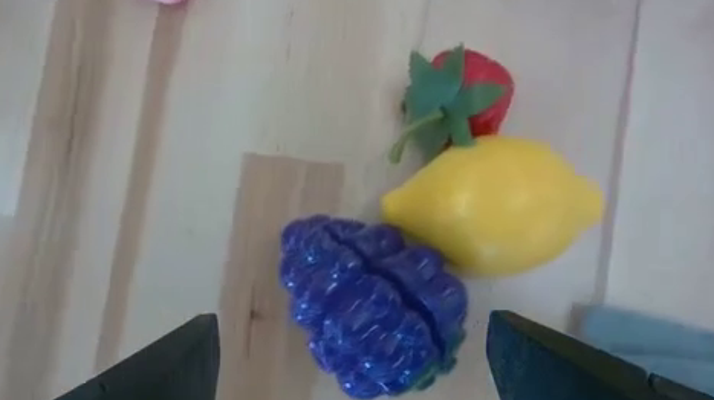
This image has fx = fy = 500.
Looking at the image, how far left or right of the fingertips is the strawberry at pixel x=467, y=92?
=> Probably 1.5 inches right.
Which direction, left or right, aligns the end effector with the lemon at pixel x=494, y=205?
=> Looks like right.
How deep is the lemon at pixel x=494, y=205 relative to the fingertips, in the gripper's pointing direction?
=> Roughly 1.5 inches ahead of the tips.
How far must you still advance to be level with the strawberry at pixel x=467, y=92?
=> The strawberry at pixel x=467, y=92: 2.3 inches.
